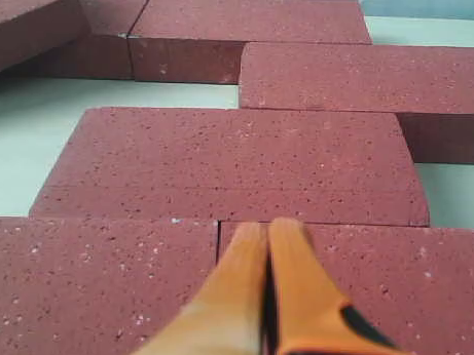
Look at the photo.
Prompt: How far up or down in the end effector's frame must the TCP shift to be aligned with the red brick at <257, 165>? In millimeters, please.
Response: down 72 millimeters

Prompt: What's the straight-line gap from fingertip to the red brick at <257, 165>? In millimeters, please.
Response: 217 millimeters

